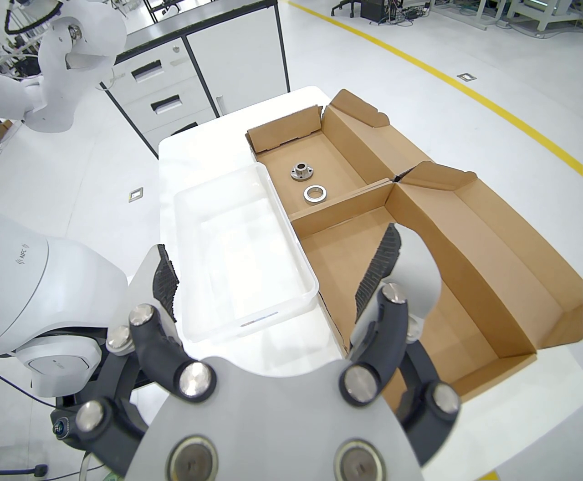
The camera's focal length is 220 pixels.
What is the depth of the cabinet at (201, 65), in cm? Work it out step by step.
Physical span ≈ 74.4 cm
Opposite edges: (117, 106), (280, 28)
Span in pixels = sqrt((280 - 117)^2 + (106 - 28)^2) = 181 px
Distance = focal length * physical span / span in pixels = 220 * 74.4 / 181 = 90.4 cm
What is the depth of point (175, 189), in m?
0.610
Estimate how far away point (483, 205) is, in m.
0.448
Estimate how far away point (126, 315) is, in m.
0.082
